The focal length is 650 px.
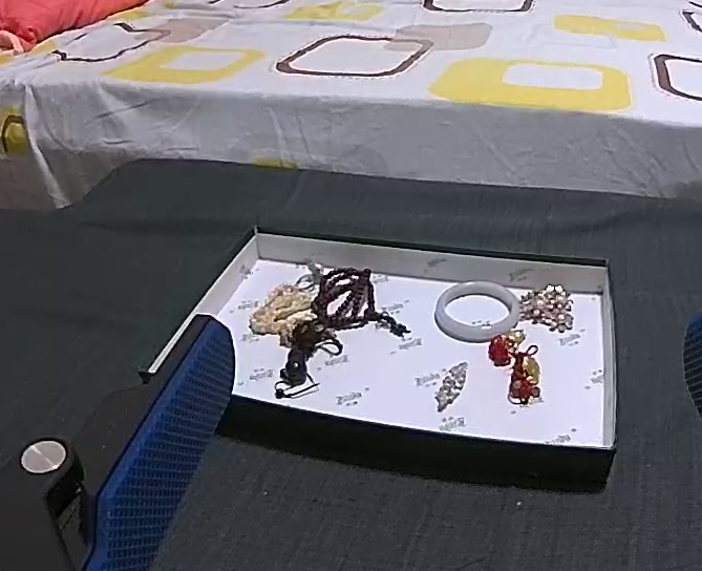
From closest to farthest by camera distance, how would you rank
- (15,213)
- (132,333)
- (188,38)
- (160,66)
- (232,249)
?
(132,333)
(232,249)
(15,213)
(160,66)
(188,38)

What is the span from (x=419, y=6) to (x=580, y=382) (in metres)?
1.04

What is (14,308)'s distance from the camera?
586mm

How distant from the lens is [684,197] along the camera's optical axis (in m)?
0.68

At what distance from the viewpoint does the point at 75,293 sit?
0.60m

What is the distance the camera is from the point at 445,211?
703 millimetres

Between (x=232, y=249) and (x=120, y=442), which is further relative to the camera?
(x=232, y=249)

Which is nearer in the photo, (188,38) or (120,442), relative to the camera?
(120,442)

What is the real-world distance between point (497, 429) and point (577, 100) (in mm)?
468

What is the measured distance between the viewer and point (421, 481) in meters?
0.41

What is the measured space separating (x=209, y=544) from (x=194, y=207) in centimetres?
46.2

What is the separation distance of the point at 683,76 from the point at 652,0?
0.66 meters

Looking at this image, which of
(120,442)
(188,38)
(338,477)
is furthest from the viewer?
(188,38)

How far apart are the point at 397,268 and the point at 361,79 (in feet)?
1.29

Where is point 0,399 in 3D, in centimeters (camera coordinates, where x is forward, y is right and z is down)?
(48.1, -29.6, 10.8)

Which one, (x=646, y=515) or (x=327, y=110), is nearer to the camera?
(x=646, y=515)

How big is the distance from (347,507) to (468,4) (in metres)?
1.16

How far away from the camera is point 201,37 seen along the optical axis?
3.771ft

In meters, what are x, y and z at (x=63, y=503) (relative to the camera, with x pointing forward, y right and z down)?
(0.080, -0.040, 0.032)

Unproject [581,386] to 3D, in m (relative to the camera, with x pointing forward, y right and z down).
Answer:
(0.453, 0.166, 0.080)

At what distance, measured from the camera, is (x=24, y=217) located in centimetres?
73.7

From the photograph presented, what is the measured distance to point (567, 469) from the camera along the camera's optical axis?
14.98 inches

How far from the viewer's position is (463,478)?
40.4cm
